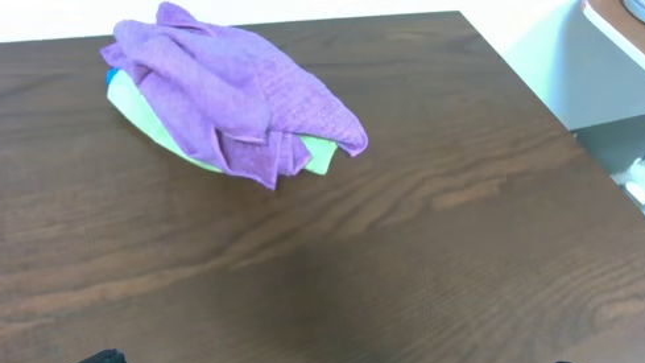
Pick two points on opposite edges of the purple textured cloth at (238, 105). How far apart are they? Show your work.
Real span ≈ 22.7 cm
Endpoints: (129, 21), (308, 159)
Apparent span = √((308 - 129)² + (159 - 21)²) = 226 px
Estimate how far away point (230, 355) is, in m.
0.339
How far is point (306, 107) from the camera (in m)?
0.424
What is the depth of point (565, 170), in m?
0.545
